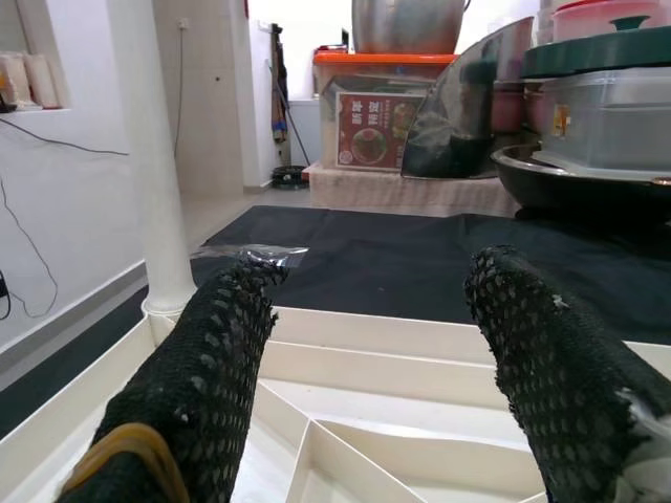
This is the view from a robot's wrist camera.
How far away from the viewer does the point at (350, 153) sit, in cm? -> 103.7 cm
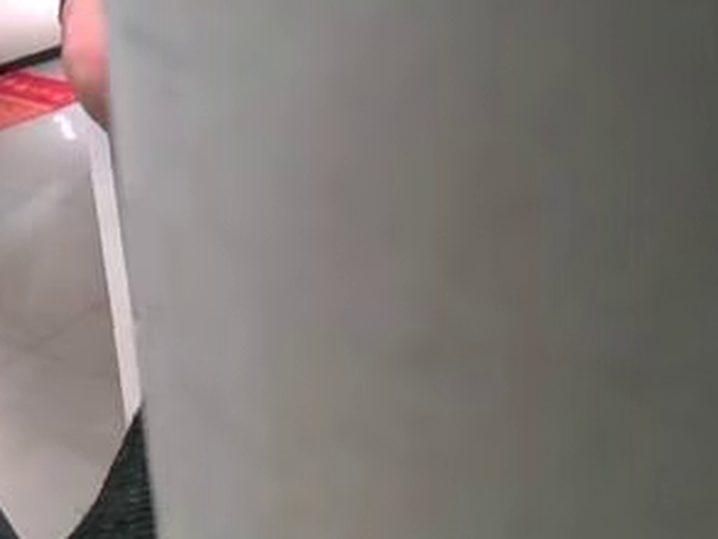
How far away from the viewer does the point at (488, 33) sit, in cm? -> 4.8 cm
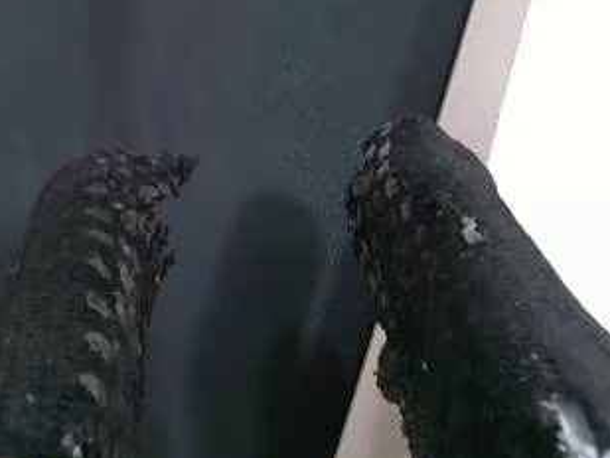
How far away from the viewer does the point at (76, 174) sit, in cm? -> 8.2 cm
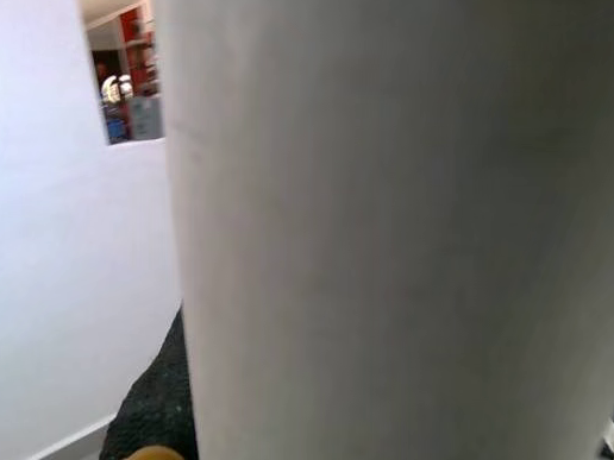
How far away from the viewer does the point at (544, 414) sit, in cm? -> 5.9 cm
